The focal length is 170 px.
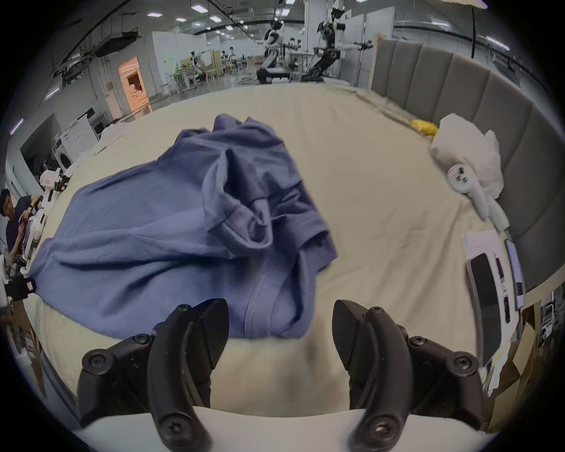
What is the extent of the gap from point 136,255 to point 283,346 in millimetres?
219

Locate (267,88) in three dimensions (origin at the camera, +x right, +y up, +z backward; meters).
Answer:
(-0.062, 0.573, -0.552)

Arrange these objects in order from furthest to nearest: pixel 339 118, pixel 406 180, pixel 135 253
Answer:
pixel 339 118
pixel 406 180
pixel 135 253

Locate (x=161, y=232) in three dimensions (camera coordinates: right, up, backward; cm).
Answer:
(-16.4, -0.9, -19.1)

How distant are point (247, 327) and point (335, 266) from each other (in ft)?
0.304

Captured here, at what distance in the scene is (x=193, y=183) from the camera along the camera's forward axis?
0.824 feet

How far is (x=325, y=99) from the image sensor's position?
1.443 feet

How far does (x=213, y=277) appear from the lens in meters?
0.180

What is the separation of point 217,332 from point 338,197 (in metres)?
0.182

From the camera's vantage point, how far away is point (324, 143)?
10.34 inches

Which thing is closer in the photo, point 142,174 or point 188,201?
point 188,201

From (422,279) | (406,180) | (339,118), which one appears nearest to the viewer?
(422,279)

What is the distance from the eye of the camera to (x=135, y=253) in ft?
0.569

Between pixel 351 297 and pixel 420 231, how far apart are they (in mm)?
129

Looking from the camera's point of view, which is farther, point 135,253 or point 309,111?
point 309,111

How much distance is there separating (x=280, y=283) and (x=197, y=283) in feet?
0.333

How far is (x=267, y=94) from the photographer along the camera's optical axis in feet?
1.569

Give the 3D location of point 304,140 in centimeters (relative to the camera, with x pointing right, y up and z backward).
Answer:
(3.8, 14.9, -26.7)

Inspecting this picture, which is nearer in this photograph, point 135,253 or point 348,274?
point 348,274

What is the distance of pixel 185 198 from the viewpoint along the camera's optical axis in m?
0.241

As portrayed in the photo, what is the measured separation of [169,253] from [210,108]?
483 mm

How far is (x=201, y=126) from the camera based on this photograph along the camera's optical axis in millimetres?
328

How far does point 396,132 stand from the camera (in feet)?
1.046
